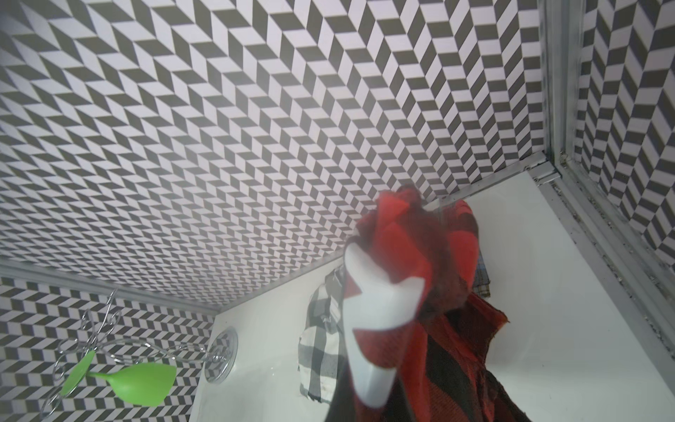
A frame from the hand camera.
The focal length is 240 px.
### Going by depth from the camera, is point 477,106 the nearer one relative to point 156,346? (Y/N)
Y

### How much further from the lens than point 581,248 is point 199,334? Roughly is fine. Tell me briefly.
Something like 52 cm.

### How far does point 190,92 lie from the point of view of this shot? Roughly is fine. Answer in a sentence.
That's 32 cm.

### Point 341,202 vs point 614,138: is the first one nearer the camera? (Y/N)
N

